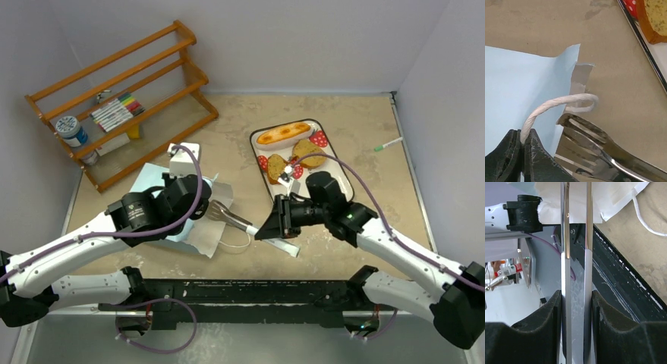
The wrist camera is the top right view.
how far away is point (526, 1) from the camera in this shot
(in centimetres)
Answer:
41.9 cm
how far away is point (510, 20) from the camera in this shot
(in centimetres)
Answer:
40.7 cm
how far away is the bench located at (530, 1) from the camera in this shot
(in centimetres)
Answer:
42.0 cm
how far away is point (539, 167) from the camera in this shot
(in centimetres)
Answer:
8.4 cm
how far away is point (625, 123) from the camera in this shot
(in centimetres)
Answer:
40.0 cm
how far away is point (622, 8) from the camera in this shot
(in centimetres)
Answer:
42.9 cm
